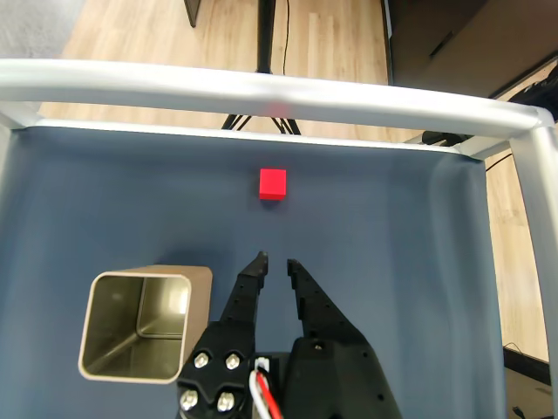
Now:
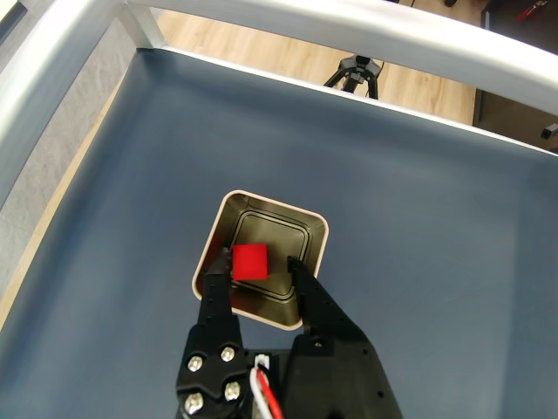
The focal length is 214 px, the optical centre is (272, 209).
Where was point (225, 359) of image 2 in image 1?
on the gripper
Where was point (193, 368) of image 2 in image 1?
on the gripper
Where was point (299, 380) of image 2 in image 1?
on the gripper
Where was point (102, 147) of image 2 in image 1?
out of view
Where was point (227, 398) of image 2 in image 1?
on the gripper
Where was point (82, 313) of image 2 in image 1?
out of view
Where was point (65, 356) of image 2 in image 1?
out of view
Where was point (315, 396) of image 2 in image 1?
on the gripper
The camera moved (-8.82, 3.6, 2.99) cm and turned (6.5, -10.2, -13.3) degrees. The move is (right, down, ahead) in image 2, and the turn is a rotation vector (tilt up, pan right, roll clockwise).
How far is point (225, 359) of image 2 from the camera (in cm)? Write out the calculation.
Match in image 1: it moves with the camera, so can't triangulate
Estimated depth ≈ 7.7 cm
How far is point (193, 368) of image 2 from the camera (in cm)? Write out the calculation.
Match in image 1: it moves with the camera, so can't triangulate
Estimated depth ≈ 7.4 cm
